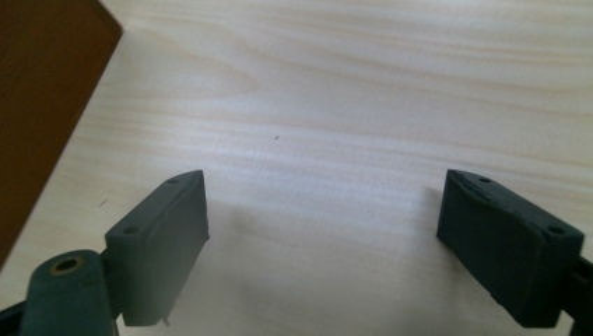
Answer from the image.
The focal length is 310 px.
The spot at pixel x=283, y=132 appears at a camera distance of 122 millimetres.
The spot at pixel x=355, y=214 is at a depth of 107 millimetres.
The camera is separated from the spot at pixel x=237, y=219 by 115 millimetres.
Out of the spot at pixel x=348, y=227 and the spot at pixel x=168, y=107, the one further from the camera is the spot at pixel x=168, y=107.
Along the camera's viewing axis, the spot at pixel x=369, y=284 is 100 millimetres out.
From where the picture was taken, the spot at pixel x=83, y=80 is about 140 millimetres away.
